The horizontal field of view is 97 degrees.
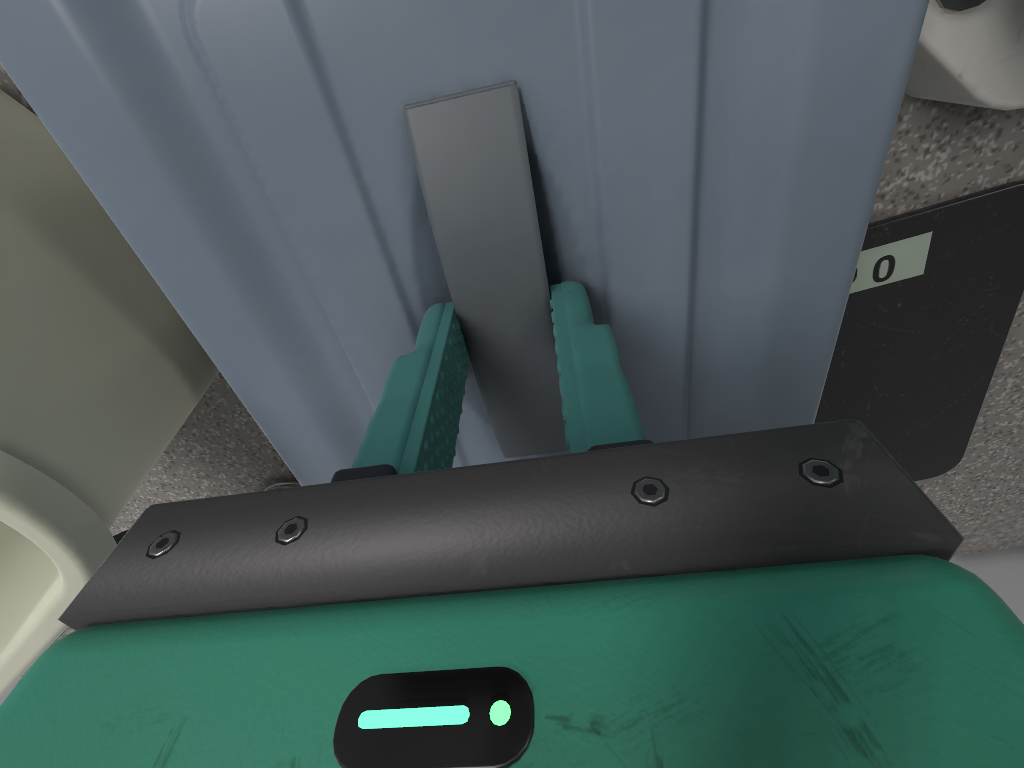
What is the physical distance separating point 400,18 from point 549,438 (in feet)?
0.445

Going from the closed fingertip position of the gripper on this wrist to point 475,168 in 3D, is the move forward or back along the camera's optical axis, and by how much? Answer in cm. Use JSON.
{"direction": "back", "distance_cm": 3.2}

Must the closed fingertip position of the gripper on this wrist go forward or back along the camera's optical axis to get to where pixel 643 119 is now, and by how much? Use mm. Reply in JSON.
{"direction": "back", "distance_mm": 35}

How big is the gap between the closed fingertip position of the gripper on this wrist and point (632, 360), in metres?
0.046

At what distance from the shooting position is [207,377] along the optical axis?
213mm

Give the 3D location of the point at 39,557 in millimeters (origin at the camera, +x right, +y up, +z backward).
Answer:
(-256, -94, -247)

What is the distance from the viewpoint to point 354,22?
0.349 feet

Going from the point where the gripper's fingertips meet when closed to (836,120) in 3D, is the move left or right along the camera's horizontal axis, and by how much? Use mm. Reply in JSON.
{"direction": "right", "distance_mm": 81}

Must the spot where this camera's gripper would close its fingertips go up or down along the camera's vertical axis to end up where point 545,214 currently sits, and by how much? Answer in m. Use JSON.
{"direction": "up", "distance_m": 0.028}

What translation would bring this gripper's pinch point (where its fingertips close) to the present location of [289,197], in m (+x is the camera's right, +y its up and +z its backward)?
(-0.062, 0.031, 0.022)

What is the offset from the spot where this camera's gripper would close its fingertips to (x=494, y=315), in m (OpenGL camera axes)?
(-0.004, 0.000, 0.010)

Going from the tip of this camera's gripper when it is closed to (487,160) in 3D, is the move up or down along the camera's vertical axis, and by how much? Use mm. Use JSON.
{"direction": "up", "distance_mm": 37}

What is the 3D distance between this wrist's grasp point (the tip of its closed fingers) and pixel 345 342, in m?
0.057

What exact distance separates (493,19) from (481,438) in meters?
0.135

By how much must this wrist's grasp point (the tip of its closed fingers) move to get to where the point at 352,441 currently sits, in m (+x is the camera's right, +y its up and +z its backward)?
(-0.065, -0.045, -0.036)

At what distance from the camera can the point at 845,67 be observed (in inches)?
4.18

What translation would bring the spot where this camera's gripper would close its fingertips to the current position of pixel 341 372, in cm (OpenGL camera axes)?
(-6.2, -1.7, -1.8)

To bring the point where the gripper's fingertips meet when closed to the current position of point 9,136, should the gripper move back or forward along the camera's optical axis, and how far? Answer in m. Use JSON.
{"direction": "forward", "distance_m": 0.043}

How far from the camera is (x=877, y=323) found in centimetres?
26.1

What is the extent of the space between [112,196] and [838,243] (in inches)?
8.08
